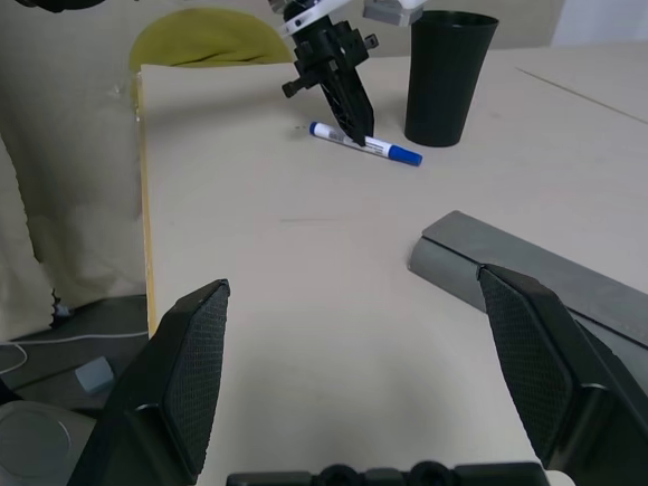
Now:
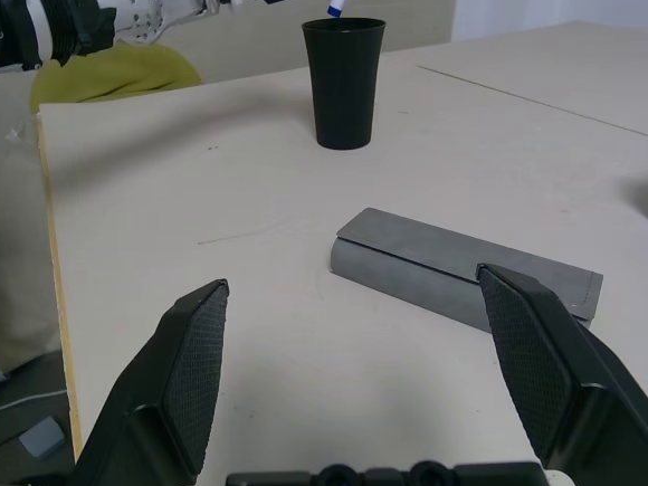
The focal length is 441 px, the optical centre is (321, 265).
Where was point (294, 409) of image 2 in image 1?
[358, 398]
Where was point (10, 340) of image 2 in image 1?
[78, 280]
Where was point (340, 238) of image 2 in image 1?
[424, 237]
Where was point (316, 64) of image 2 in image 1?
[419, 57]
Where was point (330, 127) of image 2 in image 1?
[421, 123]
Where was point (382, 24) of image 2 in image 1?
[495, 22]
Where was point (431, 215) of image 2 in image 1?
[516, 227]
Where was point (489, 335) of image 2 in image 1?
hidden
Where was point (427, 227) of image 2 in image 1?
[515, 240]
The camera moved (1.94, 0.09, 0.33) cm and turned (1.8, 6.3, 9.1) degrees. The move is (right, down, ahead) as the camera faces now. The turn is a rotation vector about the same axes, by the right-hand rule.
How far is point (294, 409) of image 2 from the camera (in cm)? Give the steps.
Same point in image 1: (358, 398)
Lens distortion: small
With the camera's turn undone = (358, 398) rotated by (-1.8, -6.3, -9.1) degrees = (331, 409)
Shift in x = 331 - 294 = 37 px
Pixels from centre = 331 - 321 = 10 px
Depth = (focal length * move right - pixels from centre * move ahead) / shift = (441 * 1.94 - 10 * 0.33) / 37 = (855.54 - 3.3) / 37 = 852.24 / 37 = 23.0 cm
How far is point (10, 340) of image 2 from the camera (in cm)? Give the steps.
Same point in image 1: (78, 280)
Lens distortion: small
With the camera's turn undone = (78, 280) rotated by (-1.8, -6.3, -9.1) degrees = (17, 341)
Shift in x = 17 - 10 = 7 px, too small to triangulate
Depth ~ 109.0 cm
